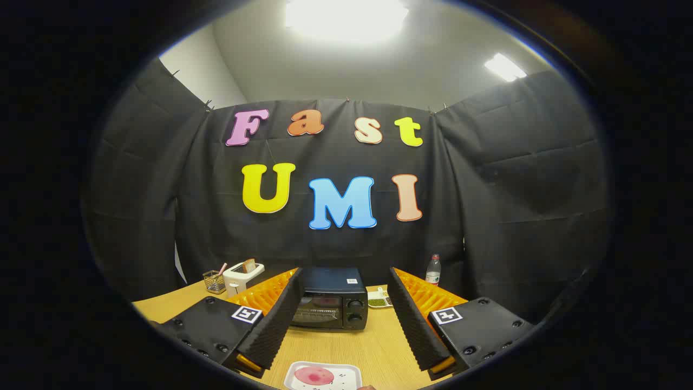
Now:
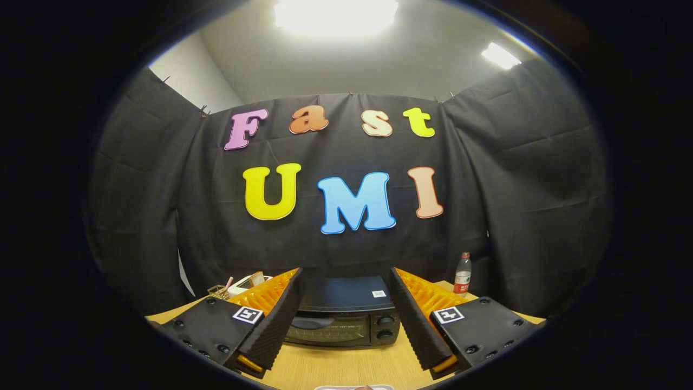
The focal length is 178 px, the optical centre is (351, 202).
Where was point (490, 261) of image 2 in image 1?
[464, 266]
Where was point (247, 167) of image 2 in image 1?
[246, 163]
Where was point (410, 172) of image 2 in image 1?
[394, 178]
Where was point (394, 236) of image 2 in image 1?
[374, 236]
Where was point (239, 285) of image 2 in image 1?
[233, 270]
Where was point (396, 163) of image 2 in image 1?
[382, 169]
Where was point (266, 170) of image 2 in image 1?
[263, 167]
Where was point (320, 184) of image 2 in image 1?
[311, 184]
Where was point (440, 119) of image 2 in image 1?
[430, 130]
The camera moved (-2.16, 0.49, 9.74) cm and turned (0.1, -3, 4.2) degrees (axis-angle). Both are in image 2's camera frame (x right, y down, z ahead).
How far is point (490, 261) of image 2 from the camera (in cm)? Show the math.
Same point in image 1: (464, 266)
Lens distortion: too large to triangulate
Estimated depth ≈ 67.1 cm
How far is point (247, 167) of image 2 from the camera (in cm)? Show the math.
Same point in image 1: (246, 163)
Lens distortion: too large to triangulate
Estimated depth ≈ 85.9 cm
